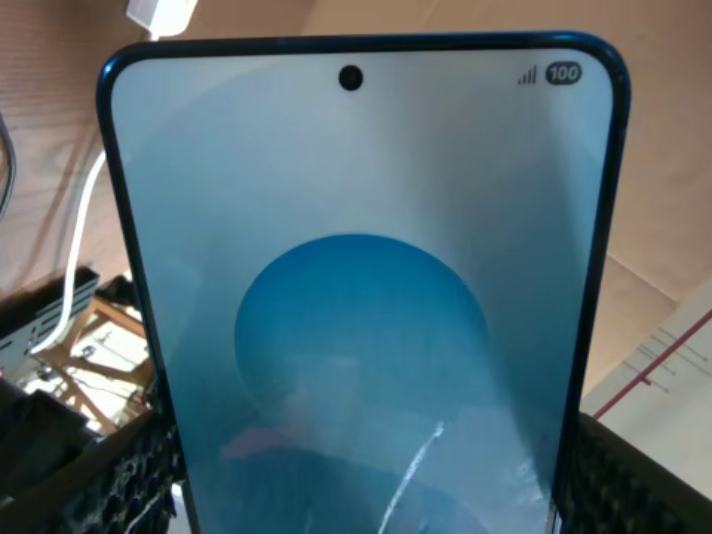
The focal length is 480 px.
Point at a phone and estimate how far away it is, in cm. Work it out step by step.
Position in the image: (365, 178)
Endpoints: (139, 290), (599, 281)
Size in pixels = √((599 - 139)² + (290 - 281)²) = 460 px
Physical size ≈ 7.8 cm
Depth = focal length · physical size / size in pixels = 480 · 7.8 / 460 = 8.1 cm
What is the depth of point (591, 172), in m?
0.073
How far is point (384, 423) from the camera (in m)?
0.089
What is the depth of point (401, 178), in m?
0.074
